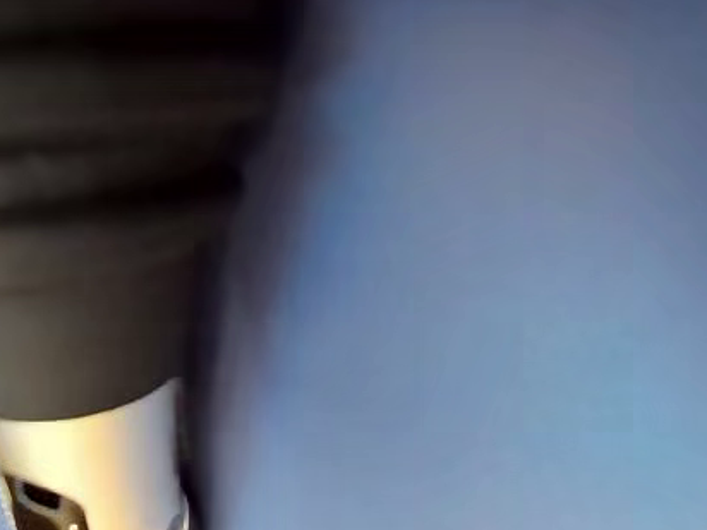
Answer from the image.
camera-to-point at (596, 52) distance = 8.0 centimetres
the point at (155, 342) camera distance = 7.0 centimetres
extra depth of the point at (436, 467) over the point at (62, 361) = 4.1 centimetres
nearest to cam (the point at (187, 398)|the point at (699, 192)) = the point at (699, 192)
